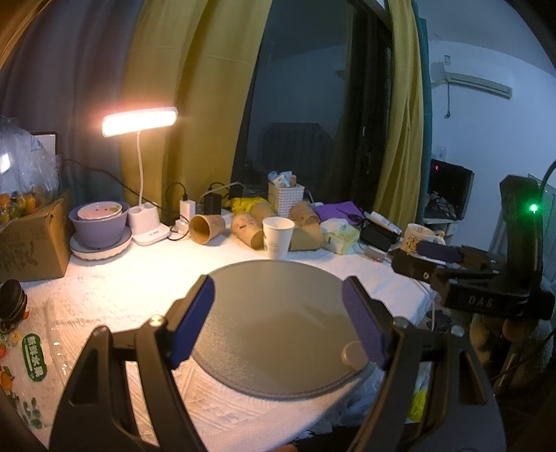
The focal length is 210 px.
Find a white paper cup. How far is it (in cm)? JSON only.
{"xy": [277, 228], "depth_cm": 44.2}
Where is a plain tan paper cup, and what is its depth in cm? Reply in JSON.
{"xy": [261, 211], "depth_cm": 62.5}
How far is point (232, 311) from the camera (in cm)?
30.4
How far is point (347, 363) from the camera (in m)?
0.221
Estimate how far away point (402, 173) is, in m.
1.058
